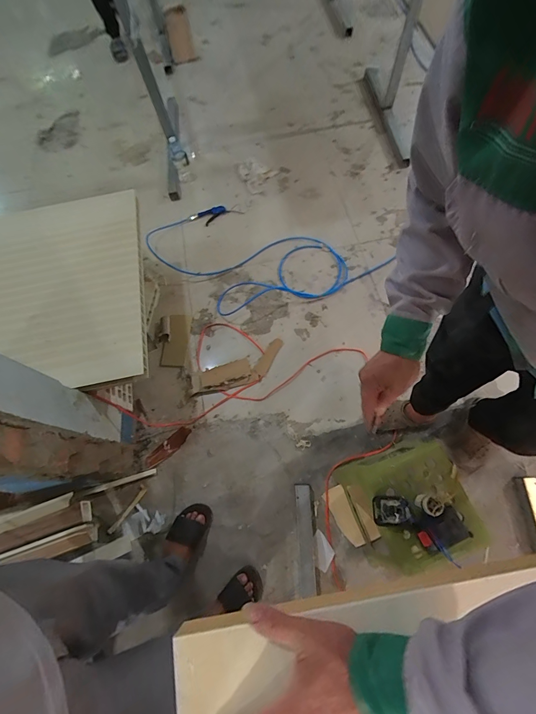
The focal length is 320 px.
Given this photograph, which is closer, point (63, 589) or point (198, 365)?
point (63, 589)

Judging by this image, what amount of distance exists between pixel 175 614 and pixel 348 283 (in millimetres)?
1376

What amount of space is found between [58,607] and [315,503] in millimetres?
834

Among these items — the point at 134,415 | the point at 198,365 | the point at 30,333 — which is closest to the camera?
the point at 30,333

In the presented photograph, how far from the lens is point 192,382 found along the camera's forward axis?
1.283 metres

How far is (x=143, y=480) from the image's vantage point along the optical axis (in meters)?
1.157

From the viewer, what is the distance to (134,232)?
1.147 metres

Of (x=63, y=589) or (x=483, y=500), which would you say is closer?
(x=63, y=589)

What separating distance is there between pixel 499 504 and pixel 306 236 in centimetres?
133.4

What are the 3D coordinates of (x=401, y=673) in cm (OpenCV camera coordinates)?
(10.5, 24.8, 25.5)

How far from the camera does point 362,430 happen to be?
120.3 centimetres

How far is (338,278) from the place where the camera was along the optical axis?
1.466 m

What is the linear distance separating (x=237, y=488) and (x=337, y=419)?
44.2 cm

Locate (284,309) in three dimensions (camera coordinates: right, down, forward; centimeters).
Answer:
(7.1, -20.9, 142.6)

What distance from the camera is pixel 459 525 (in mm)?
780

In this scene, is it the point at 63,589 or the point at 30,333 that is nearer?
the point at 63,589

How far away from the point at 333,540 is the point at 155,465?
2.189 ft

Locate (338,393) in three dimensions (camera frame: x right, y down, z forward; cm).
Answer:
(27.4, 14.2, 126.0)

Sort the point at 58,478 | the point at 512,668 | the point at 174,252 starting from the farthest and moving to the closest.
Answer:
the point at 174,252
the point at 58,478
the point at 512,668

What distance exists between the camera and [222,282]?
147.6 cm

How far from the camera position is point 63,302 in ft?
3.454

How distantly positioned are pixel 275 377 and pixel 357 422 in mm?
357

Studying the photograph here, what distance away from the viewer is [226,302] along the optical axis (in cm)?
144.6
